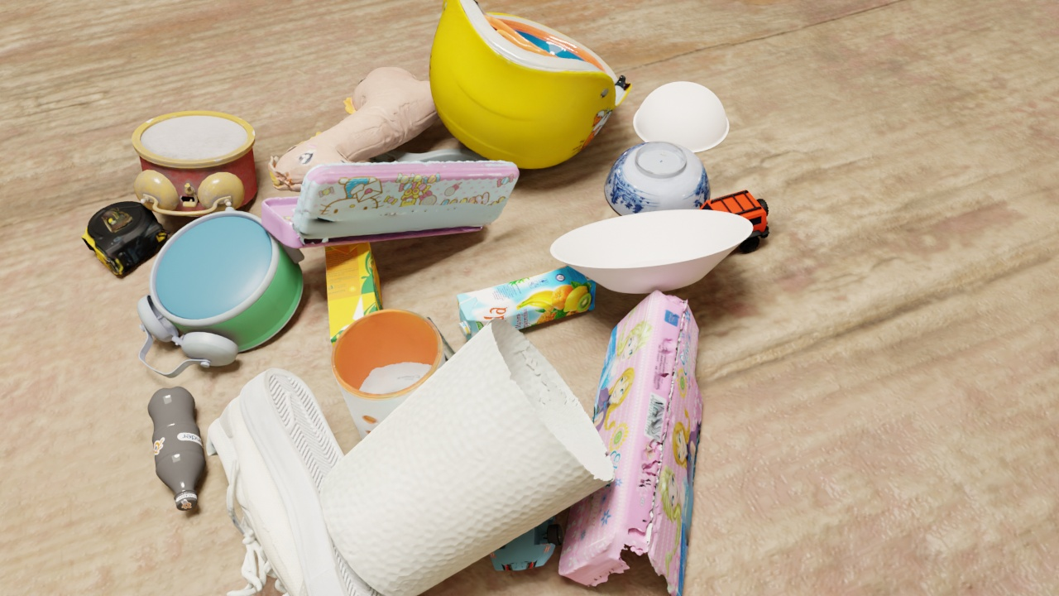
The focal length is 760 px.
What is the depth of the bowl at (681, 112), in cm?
87.2
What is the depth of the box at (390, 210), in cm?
69.4
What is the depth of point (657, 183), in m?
0.775
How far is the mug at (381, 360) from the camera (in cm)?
59.6
